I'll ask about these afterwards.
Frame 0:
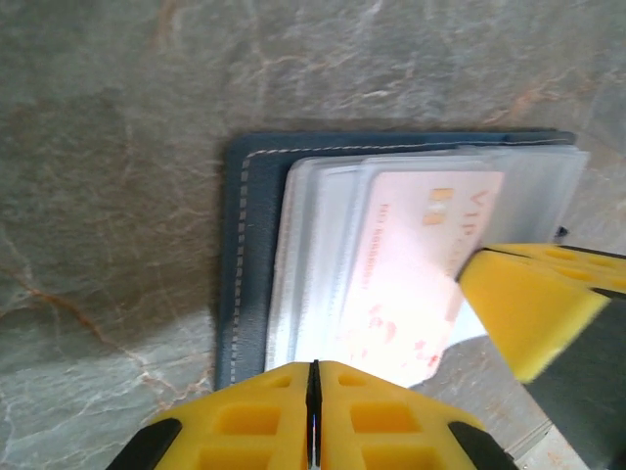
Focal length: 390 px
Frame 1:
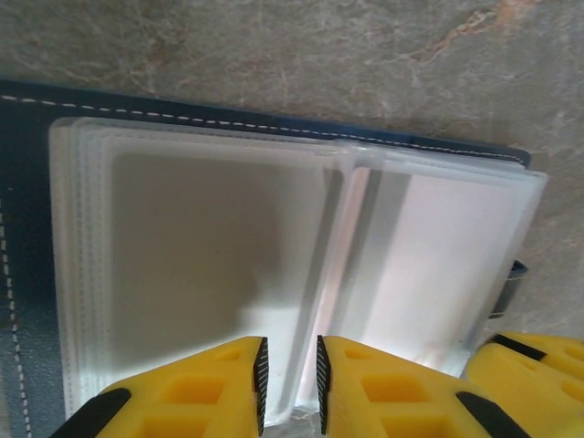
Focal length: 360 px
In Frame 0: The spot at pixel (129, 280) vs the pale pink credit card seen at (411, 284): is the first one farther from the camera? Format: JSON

{"estimate": false}

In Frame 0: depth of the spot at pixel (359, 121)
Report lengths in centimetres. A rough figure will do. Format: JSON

{"estimate_cm": 10}

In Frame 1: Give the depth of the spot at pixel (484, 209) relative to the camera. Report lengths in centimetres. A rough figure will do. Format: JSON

{"estimate_cm": 11}

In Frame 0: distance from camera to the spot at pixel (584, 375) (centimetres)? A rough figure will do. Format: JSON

{"estimate_cm": 11}

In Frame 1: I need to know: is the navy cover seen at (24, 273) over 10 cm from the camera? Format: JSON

{"estimate": false}

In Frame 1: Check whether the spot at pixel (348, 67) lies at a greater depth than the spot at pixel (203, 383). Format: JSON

{"estimate": true}

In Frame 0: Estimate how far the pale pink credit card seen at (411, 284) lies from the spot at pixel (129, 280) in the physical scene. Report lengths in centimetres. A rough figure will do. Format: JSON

{"estimate_cm": 8}

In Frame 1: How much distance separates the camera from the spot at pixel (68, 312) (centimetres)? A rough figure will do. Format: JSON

{"estimate_cm": 8}

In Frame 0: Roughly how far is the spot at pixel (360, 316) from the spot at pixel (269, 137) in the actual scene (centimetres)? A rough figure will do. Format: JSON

{"estimate_cm": 6}

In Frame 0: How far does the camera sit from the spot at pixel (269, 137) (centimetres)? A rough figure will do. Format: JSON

{"estimate_cm": 8}

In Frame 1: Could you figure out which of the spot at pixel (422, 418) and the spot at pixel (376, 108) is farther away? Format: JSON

{"estimate": "spot at pixel (376, 108)"}

